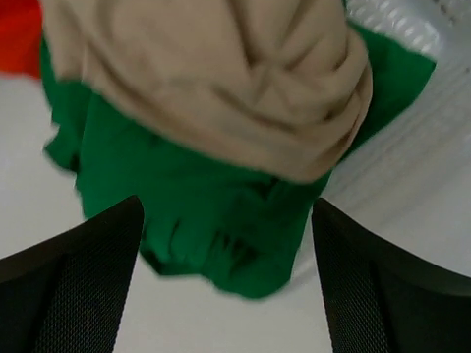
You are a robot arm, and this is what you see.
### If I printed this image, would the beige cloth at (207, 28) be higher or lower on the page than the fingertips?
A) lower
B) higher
B)

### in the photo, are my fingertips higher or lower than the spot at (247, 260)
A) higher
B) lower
A)

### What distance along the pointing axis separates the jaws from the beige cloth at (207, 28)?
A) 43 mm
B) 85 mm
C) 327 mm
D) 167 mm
B)

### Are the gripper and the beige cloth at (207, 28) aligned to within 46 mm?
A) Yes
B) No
A)

